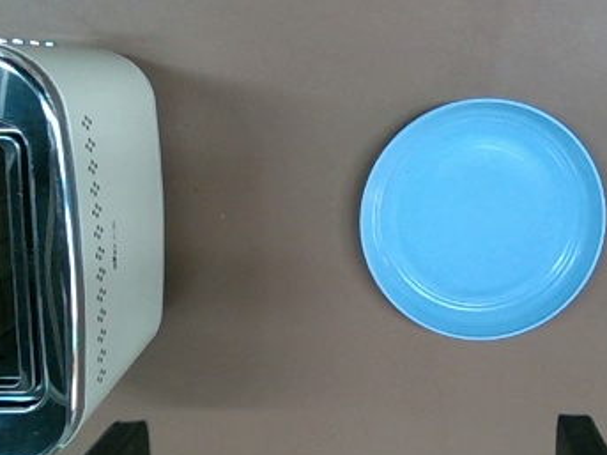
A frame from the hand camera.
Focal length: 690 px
> With the gripper at the image centre, which of its sides is more likely to bump the blue plate at (x=485, y=193), right or left?
right
> The toaster would fall on which page of a book spread, left or right, if the image is printed as-is?
left
